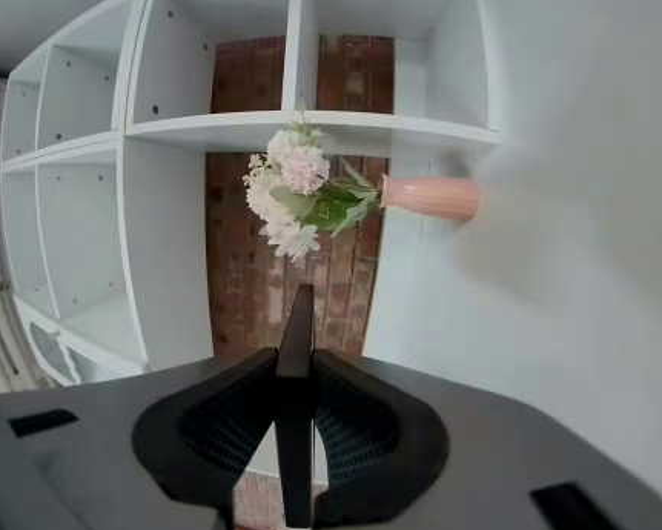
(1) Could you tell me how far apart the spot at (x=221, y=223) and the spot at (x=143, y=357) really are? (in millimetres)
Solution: 348mm
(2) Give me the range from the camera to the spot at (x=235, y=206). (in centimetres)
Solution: 51.3cm
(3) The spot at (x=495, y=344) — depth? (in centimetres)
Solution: 20.5cm
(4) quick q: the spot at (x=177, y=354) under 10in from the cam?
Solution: No
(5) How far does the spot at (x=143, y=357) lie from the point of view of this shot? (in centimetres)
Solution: 35.5cm
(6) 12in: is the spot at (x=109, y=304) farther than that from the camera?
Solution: Yes
